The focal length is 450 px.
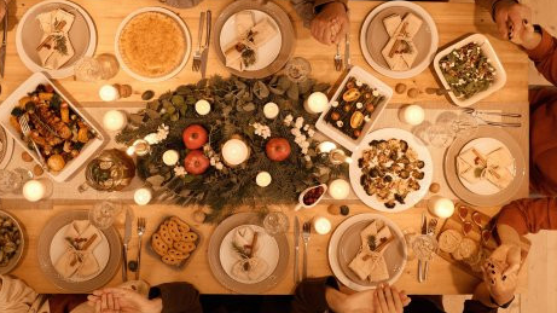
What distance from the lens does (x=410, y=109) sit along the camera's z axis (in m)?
2.02

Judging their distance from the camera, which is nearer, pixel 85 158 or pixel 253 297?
pixel 85 158

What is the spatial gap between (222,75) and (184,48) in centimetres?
21

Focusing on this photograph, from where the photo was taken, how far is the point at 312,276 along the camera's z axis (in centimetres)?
208

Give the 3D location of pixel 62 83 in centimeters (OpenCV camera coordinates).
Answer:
(-99, -33, 199)

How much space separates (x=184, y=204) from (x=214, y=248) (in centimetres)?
23

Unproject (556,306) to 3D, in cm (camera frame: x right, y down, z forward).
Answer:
(188, 101, 328)

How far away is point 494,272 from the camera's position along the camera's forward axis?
200 centimetres

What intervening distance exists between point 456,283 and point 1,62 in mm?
2279

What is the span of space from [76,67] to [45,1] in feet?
1.13

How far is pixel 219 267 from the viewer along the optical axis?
6.64 feet

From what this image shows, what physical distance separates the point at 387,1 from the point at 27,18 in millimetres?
1652

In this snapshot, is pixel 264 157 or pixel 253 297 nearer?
pixel 264 157

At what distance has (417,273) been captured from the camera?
82.7 inches

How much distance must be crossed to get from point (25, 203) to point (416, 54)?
74.5 inches

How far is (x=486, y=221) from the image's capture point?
84.2 inches

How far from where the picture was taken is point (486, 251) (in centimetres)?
209

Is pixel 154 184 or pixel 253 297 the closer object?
pixel 154 184

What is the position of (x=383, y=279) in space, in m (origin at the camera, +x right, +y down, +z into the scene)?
(0.46, 0.54, 2.07)

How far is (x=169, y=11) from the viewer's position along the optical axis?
79.2 inches

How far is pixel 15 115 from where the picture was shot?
1911 mm
